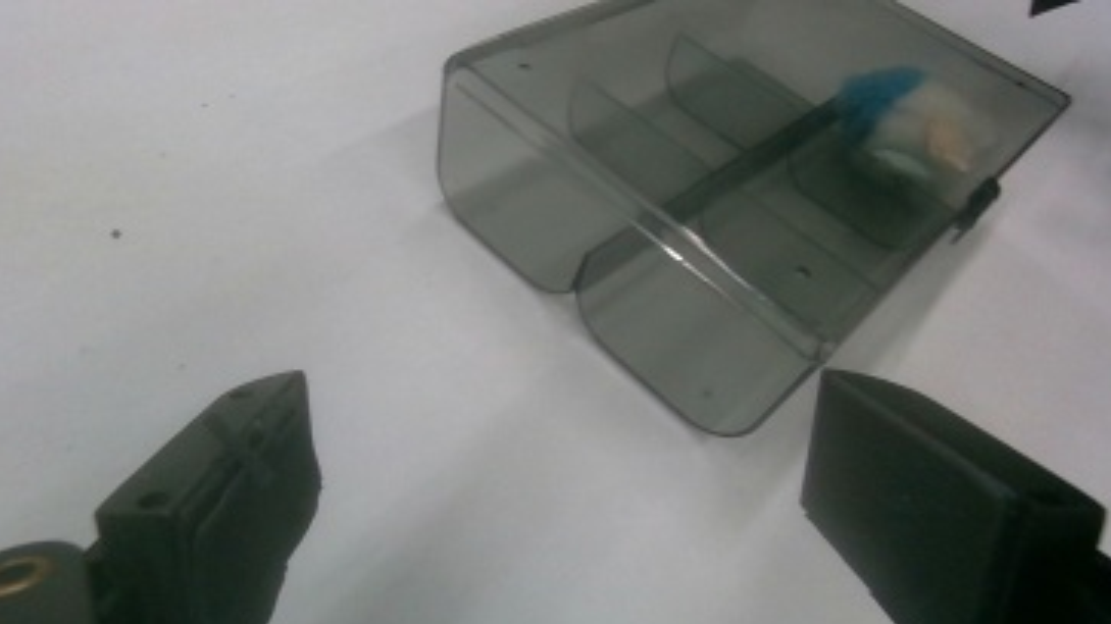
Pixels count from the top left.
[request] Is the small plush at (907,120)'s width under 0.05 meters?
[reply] Yes
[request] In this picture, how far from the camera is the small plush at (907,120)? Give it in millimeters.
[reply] 213
